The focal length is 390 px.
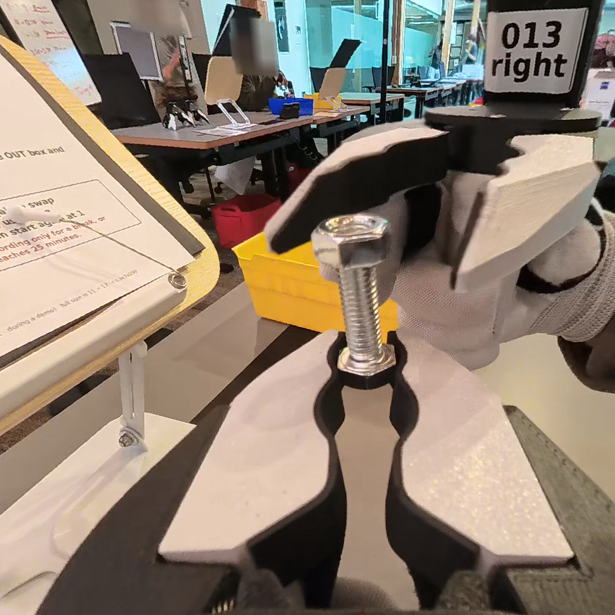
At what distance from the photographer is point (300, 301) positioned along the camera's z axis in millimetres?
531

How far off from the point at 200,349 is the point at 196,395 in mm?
94

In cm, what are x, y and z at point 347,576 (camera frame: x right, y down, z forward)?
(2.9, 19.6, 25.6)

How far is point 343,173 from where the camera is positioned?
0.117 metres

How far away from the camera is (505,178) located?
0.309 ft

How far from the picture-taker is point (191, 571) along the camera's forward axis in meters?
0.058

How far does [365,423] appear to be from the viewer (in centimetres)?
38.9

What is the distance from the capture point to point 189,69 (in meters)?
3.538

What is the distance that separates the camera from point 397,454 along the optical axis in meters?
0.075

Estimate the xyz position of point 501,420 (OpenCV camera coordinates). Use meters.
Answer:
(0.044, 0.026, 0.081)

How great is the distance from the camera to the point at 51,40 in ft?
4.742

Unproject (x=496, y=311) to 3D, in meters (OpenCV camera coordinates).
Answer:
(0.087, 0.003, 0.170)

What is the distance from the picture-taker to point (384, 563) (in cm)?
26.0

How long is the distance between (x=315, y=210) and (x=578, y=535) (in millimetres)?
94
